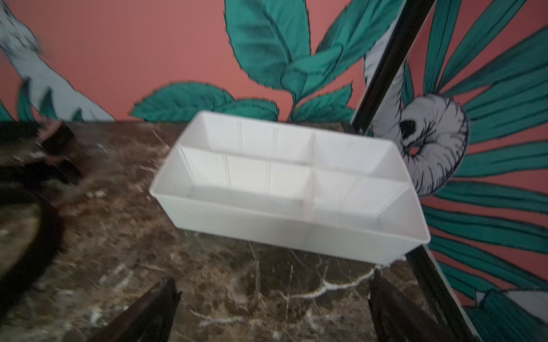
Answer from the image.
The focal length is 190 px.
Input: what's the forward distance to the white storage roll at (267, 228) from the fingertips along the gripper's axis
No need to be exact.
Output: 0.12m
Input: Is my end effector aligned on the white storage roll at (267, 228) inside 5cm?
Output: No
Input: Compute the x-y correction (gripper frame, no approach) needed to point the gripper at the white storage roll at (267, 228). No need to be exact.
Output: Left: 0.01m, down: 0.07m
